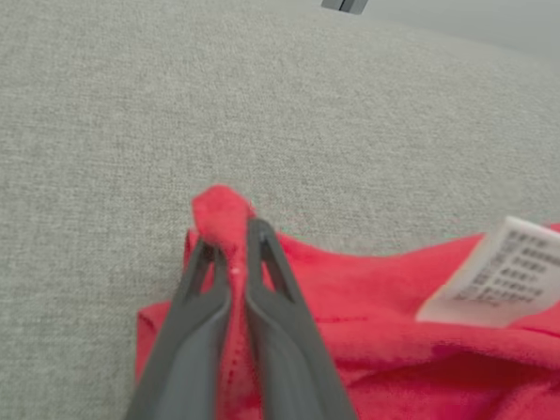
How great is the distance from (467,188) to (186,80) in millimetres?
140

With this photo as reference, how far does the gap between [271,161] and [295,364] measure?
0.130m

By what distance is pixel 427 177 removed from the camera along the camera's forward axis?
0.710 ft

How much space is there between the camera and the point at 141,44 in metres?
0.225

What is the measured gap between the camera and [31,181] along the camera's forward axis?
150mm

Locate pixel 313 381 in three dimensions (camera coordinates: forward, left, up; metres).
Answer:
(0.066, -0.005, -0.024)

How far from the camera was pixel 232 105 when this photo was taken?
8.22 inches

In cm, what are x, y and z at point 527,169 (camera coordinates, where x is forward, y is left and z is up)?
(24.8, -12.9, 2.1)

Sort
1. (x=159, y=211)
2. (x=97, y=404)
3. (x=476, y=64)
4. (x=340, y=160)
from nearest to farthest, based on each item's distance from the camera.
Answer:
(x=97, y=404) < (x=159, y=211) < (x=340, y=160) < (x=476, y=64)

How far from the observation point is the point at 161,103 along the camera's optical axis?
195 millimetres

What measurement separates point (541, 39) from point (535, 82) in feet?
1.571

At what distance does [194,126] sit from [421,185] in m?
0.104

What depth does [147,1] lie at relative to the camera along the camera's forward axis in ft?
0.866

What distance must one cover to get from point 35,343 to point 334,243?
0.103 m

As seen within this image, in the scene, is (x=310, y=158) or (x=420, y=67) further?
(x=420, y=67)

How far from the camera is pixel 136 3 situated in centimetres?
25.7

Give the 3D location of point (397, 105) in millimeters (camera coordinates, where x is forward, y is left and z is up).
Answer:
(254, -64, 57)

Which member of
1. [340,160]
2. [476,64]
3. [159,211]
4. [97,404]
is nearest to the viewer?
[97,404]

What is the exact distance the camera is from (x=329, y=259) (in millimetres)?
157

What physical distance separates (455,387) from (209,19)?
0.753 feet

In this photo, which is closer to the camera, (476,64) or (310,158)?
(310,158)

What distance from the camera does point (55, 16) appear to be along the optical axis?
0.222 metres

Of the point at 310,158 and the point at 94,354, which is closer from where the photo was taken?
the point at 94,354
